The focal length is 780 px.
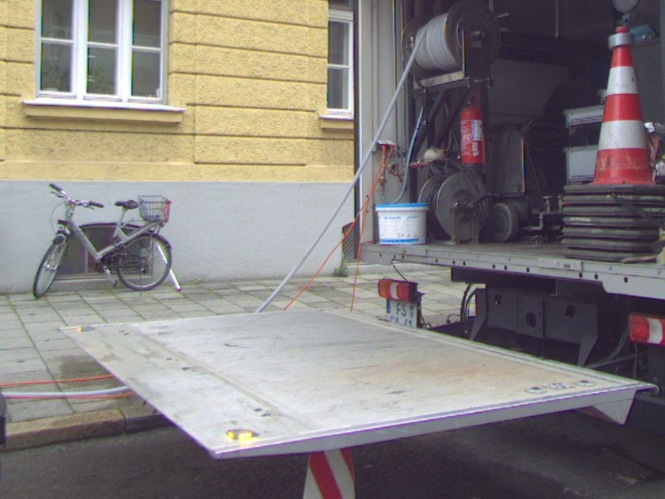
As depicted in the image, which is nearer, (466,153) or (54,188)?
(466,153)

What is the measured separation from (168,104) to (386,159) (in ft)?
14.7

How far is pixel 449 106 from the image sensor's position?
220 inches

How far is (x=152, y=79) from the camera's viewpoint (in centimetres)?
938

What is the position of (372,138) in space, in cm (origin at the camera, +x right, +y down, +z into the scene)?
(27, -72, 524)

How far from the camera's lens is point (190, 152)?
30.5ft

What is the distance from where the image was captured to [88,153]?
28.8 ft

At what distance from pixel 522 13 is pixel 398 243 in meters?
1.90

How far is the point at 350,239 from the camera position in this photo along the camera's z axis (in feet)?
17.1

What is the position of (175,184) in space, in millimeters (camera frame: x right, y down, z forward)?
(-1864, -743, 9251)

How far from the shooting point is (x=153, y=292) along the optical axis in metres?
8.60

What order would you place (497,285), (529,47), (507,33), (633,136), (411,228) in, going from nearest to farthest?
(633,136) < (497,285) < (411,228) < (507,33) < (529,47)

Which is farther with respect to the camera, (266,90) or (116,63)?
(266,90)

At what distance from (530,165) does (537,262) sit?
60.8 inches

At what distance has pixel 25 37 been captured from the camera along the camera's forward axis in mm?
8368

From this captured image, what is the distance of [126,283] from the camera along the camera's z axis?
8.90 m

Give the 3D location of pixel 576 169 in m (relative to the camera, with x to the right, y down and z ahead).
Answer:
(1.15, -0.36, 3.64)

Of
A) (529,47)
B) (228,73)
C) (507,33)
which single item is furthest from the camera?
(228,73)

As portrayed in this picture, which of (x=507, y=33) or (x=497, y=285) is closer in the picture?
(x=497, y=285)

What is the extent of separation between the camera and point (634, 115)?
11.5ft

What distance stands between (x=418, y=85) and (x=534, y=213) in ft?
3.74

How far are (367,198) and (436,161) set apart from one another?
1.72ft

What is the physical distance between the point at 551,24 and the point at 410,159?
1.46m
